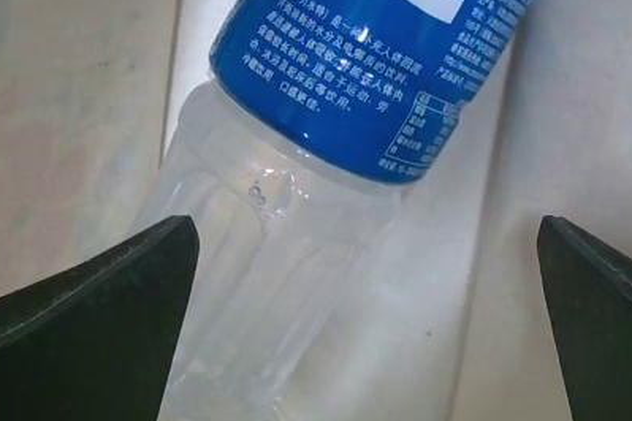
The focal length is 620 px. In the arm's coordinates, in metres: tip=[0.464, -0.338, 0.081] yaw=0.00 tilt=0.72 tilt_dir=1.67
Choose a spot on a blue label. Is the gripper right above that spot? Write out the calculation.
Blue label: pixel (388, 2)
Where the gripper would land: (388, 181)
Gap right in the image ~ 0.007 m
Gap up in the image ~ 0.052 m
Image right, in the arm's axes = (cos(yaw), sin(yaw)) = (cos(0.00), sin(0.00)) = (1.000, 0.000)
Image up, in the arm's axes = (-sin(yaw), cos(yaw)) = (0.000, 1.000)
Move = gap right * image right + gap up * image up = 0.007 * (1.000, 0.000) + 0.052 * (0.000, 1.000) = (0.007, 0.052) m
Target = tip + move = (0.464, -0.338) + (0.007, 0.052) = (0.471, -0.286) m
Distance to move = sqrt(0.007**2 + 0.052**2) = 0.052 m
Lined up (within 0.02 m)? 0.052 >= 0.02, so no
